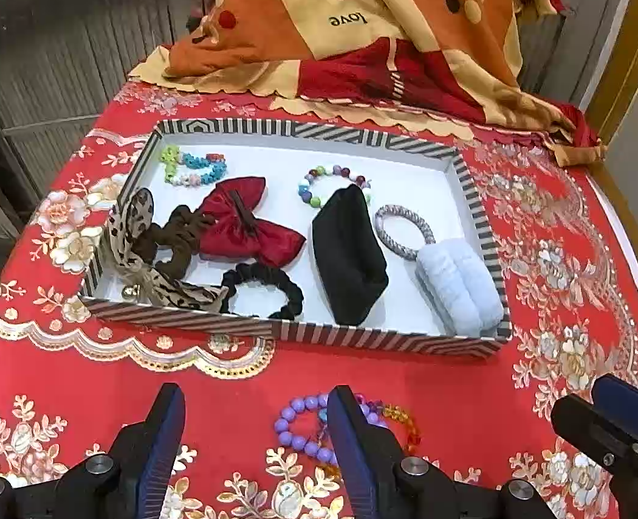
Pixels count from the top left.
Query: how about the spot at pixel (392, 124), is it farther than 0.9 m from the camera
True or false?
Result: false
Query: Which is at a greater distance from the camera, the spot at pixel (355, 269) or the spot at pixel (110, 493)?
Result: Of the spot at pixel (355, 269) and the spot at pixel (110, 493), the one farther from the camera is the spot at pixel (355, 269).
Query: What's the distance from my viewpoint to the spot at pixel (348, 346)?
Result: The distance between the camera and the spot at pixel (348, 346) comes out to 0.269 m.
Query: Guess how far the spot at pixel (461, 51) is from the lens.
Result: The spot at pixel (461, 51) is at a depth of 0.482 m.
Query: Check whether the distance from the camera to the spot at pixel (229, 279) is below 0.66 m. True or false?
Result: true
Query: I'd like the distance from the camera to the spot at pixel (15, 185).
Result: The depth of the spot at pixel (15, 185) is 0.962 m.
Query: How far is the spot at pixel (392, 124) located from the spot at pixel (461, 51)?
Result: In the real scene, the spot at pixel (392, 124) and the spot at pixel (461, 51) are separated by 0.194 m, point to point.
